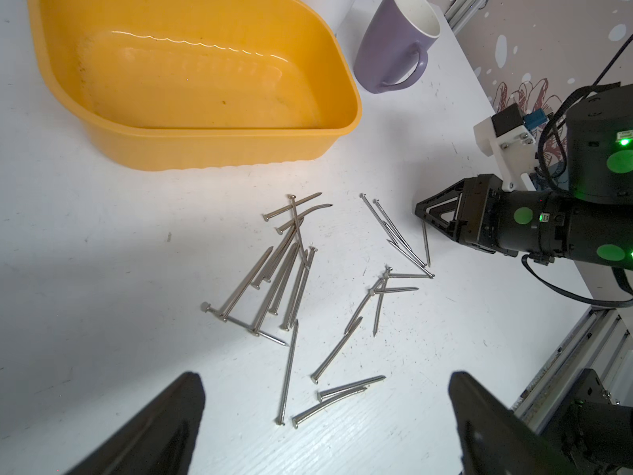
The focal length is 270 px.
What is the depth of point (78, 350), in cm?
16.9
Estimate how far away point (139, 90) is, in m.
0.239
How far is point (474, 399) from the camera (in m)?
0.079
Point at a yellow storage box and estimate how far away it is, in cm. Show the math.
Location: (216, 148)
Edge pixels: (46, 85), (356, 85)
Size in the image = 356 − 46 = 310 px
Real size ≈ 24.0 cm
Distance from the camera = focal length × real size / size in the image = 270 × 24.0 / 310 = 20.9 cm
